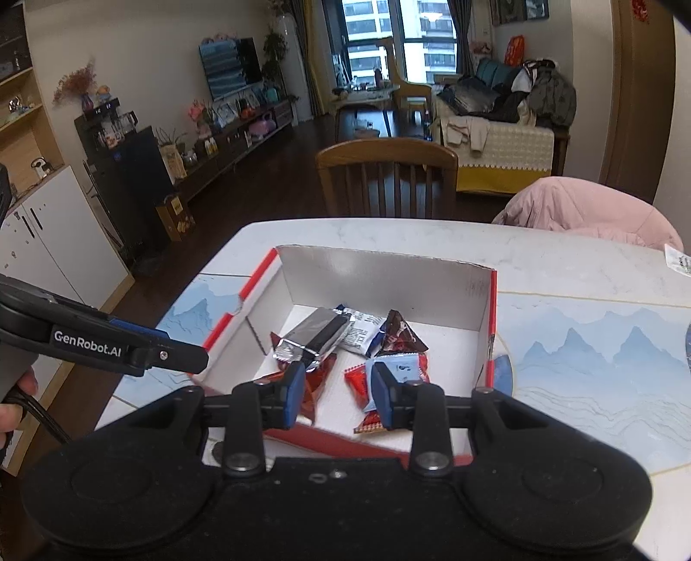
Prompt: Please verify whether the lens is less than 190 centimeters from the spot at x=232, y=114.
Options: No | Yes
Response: No

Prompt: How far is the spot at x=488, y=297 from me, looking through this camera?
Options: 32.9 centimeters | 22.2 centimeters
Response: 32.9 centimeters

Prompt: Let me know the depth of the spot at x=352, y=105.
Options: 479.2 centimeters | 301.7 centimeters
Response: 301.7 centimeters

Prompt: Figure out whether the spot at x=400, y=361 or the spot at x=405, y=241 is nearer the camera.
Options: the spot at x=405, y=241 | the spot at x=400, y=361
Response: the spot at x=400, y=361

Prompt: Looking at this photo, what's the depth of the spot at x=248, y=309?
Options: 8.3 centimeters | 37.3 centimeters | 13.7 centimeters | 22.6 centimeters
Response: 37.3 centimeters

